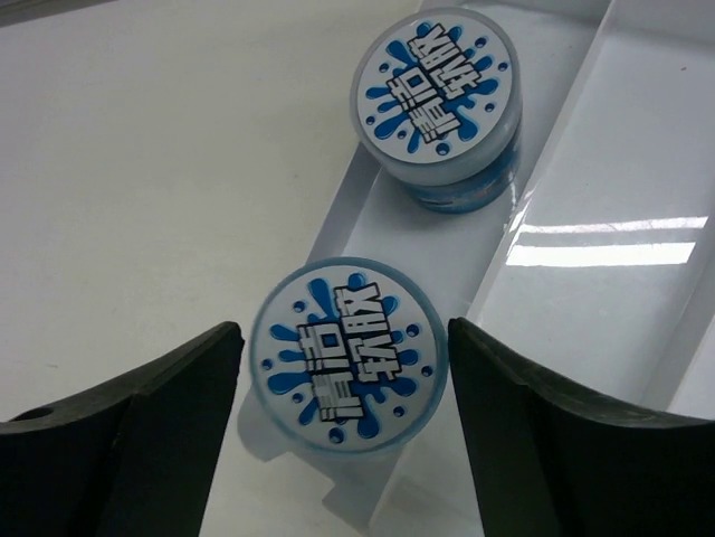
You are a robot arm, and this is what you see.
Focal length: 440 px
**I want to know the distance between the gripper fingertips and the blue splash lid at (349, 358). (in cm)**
1.6 cm.

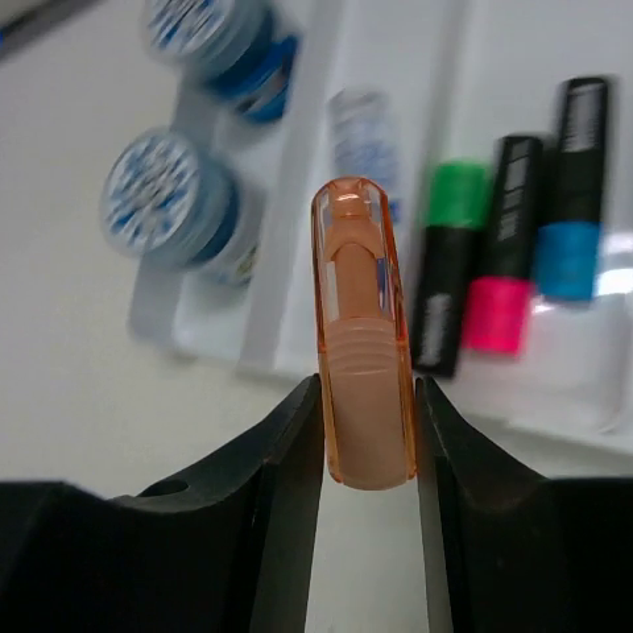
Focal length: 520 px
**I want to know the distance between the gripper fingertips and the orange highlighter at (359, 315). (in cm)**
2.4 cm.

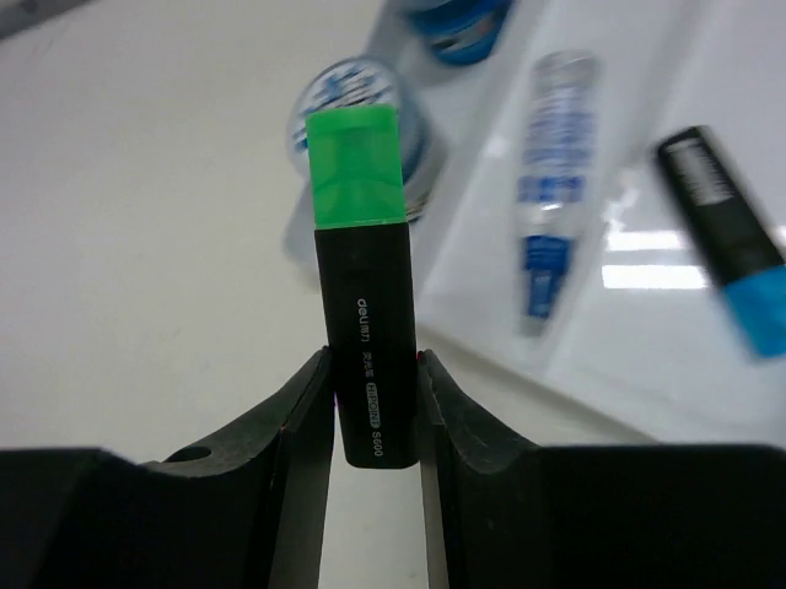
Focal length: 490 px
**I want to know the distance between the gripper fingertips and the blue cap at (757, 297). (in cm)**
15.8 cm.

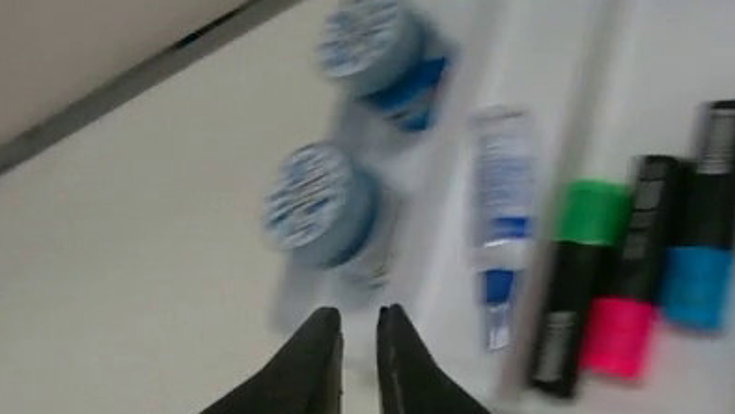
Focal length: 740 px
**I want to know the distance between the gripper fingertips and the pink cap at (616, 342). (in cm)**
20.4 cm.

